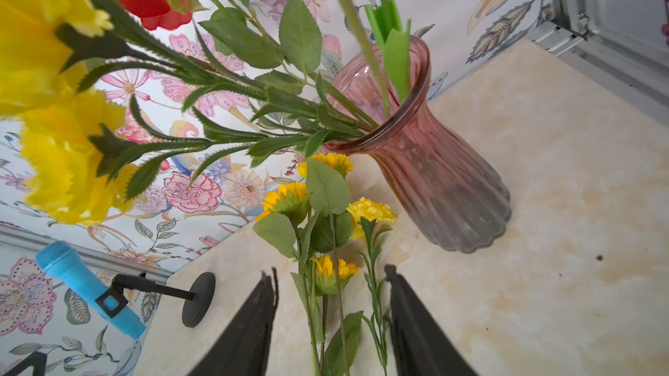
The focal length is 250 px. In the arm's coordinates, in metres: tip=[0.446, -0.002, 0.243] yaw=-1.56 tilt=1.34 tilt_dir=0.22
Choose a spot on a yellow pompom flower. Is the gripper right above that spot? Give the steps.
Yellow pompom flower: pixel (75, 195)
Where the gripper would land: (502, 369)
Error right in the picture ≈ -0.079 m
Error up in the picture ≈ 0.031 m
Picture right, in the arm's axes = (cos(yaw), sin(yaw)) = (cos(-1.56), sin(-1.56)) = (0.011, -1.000)
Picture up, in the arm's axes = (-sin(yaw), cos(yaw)) = (1.000, 0.011)
Move = error right × picture right + error up × picture up = -0.079 × (0.011, -1.000) + 0.031 × (1.000, 0.011) = (0.030, 0.079) m
Goal = tip + move = (0.446, -0.002) + (0.030, 0.079) = (0.476, 0.077) m
Distance to move = √(0.030² + 0.079²) = 0.085 m
Lined up (within 0.02 m)? 0.085 ≥ 0.02, so no
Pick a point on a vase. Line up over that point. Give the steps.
Vase: pixel (450, 190)
Where the gripper would land: (502, 369)
Error right in the picture ≈ 0.033 m (measured in the arm's xy plane; from this camera angle, the point appears left of the landing spot)
Error up in the picture ≈ 0.100 m
Picture right, in the arm's axes = (cos(yaw), sin(yaw)) = (cos(-1.56), sin(-1.56)) = (0.011, -1.000)
Picture up, in the arm's axes = (-sin(yaw), cos(yaw)) = (1.000, 0.011)
Move = error right × picture right + error up × picture up = 0.033 × (0.011, -1.000) + 0.100 × (1.000, 0.011) = (0.100, -0.032) m
Goal = tip + move = (0.446, -0.002) + (0.100, -0.032) = (0.546, -0.034) m
Distance to move = √(0.100² + (-0.032)²) = 0.105 m
Lined up before moving (within 0.02 m)? 0.105 ≥ 0.02, so no
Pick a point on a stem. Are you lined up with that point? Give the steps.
Stem: pixel (335, 255)
Where the gripper would land: (502, 369)
Error right in the picture ≈ -0.148 m
Error up in the picture ≈ 0.120 m
Picture right, in the arm's axes = (cos(yaw), sin(yaw)) = (cos(-1.56), sin(-1.56)) = (0.011, -1.000)
Picture up, in the arm's axes = (-sin(yaw), cos(yaw)) = (1.000, 0.011)
Move = error right × picture right + error up × picture up = -0.148 × (0.011, -1.000) + 0.120 × (1.000, 0.011) = (0.118, 0.149) m
Goal = tip + move = (0.446, -0.002) + (0.118, 0.149) = (0.564, 0.147) m
Distance to move = √(0.118² + 0.149²) = 0.190 m
Lined up (within 0.02 m)? 0.190 ≥ 0.02, so no
